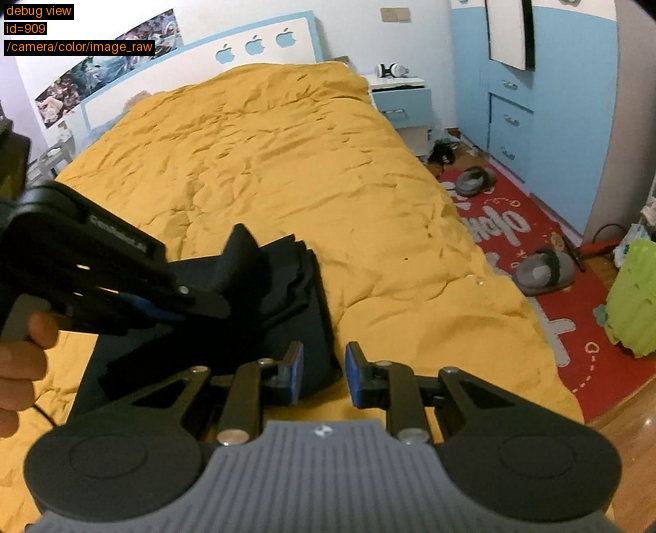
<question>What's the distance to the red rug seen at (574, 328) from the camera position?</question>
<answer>0.720 m.</answer>
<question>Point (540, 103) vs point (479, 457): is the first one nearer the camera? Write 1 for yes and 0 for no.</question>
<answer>0</answer>
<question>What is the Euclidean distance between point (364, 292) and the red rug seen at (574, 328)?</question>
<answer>0.898 m.</answer>
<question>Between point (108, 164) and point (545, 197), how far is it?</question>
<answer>1.884 m.</answer>
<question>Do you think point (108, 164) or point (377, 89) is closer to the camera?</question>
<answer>Point (108, 164).</answer>
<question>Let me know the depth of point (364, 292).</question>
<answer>0.278 m.</answer>
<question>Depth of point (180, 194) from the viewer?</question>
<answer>0.543 m.</answer>
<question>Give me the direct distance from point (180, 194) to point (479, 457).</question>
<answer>0.618 m.</answer>
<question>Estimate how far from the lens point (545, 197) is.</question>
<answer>1.053 m.</answer>
